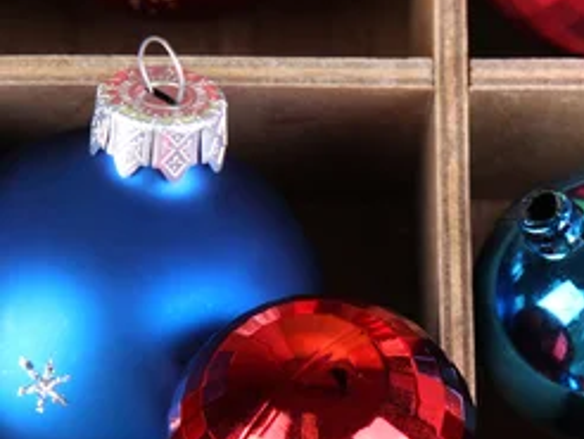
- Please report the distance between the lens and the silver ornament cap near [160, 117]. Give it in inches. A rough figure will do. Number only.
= 15
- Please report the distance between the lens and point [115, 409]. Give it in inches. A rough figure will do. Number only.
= 15
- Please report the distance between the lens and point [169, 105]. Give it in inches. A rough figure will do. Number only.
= 15
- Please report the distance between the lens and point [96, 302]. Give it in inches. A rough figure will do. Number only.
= 15
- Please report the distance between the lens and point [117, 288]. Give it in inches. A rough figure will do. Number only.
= 15
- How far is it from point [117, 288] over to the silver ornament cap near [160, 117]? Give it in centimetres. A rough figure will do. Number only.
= 3
